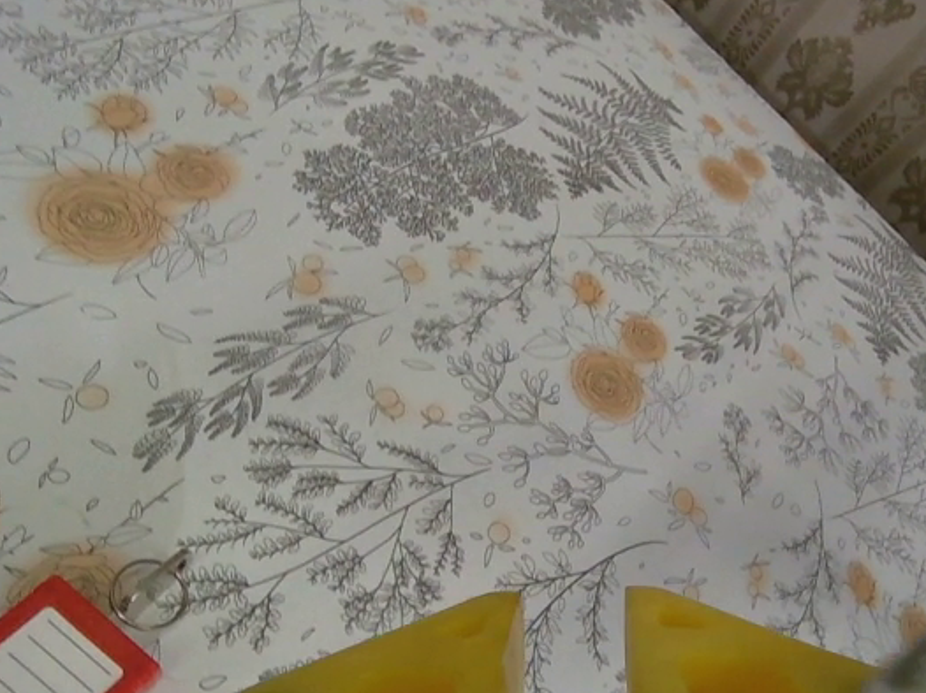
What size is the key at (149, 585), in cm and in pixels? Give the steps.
Actual size ~ 2.1 cm
Edges: (149, 560), (149, 630)
Size in the image = 630 - 560 = 70 px
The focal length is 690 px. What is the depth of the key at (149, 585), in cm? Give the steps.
Distance = focal length * actual size / size in the image = 690 * 2.1 / 70 = 20.7 cm
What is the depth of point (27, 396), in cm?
21.8
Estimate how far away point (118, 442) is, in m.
0.223
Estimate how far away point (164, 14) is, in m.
0.322
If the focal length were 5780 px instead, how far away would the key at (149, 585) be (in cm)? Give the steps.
Distance = focal length * actual size / size in the image = 5780 * 2.1 / 70 = 173.4 cm
